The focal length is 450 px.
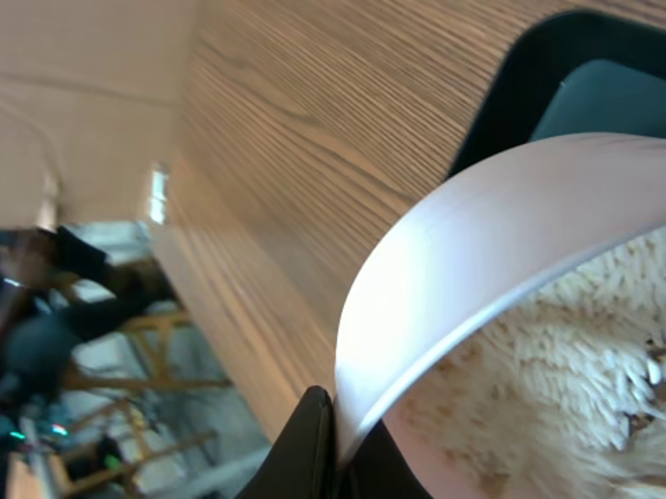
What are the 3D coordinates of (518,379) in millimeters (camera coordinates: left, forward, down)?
(-54, 130, 38)

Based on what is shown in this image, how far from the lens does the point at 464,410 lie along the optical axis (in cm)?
12.9

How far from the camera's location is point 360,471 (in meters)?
0.06

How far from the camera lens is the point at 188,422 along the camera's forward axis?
7.257 ft

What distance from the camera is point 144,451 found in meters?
1.83

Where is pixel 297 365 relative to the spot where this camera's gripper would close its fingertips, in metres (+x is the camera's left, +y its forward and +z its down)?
(0.028, 0.266, 0.059)

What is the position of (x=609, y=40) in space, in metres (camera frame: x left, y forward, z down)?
(-0.105, 0.168, -0.079)

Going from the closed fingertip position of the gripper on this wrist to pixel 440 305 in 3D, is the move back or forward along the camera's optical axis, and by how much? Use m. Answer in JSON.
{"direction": "back", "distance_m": 0.023}

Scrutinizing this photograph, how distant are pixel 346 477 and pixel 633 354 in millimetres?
99

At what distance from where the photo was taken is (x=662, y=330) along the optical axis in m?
0.12

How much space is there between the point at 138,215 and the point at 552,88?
46.3cm

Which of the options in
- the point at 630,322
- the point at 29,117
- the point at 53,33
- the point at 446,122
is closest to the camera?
the point at 630,322

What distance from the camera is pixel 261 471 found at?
61mm

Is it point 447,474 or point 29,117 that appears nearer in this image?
point 447,474

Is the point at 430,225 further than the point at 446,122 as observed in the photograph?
No

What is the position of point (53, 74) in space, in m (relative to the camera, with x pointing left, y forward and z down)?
(0.240, 0.386, -0.151)

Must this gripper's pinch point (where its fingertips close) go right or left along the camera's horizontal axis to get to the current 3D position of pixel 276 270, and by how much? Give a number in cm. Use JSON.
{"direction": "left", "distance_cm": 4.6}

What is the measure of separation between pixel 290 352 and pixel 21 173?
304 mm

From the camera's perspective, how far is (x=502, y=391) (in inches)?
5.14

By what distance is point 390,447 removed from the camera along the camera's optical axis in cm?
6.8

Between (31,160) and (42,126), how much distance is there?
3.5 cm

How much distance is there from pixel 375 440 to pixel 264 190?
321 millimetres

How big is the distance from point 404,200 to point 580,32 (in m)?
0.13

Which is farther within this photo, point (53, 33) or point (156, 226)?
point (156, 226)

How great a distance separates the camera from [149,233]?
55.3 cm

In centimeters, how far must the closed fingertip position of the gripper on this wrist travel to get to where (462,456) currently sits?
5.5

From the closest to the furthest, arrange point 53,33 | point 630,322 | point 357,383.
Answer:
point 357,383
point 630,322
point 53,33
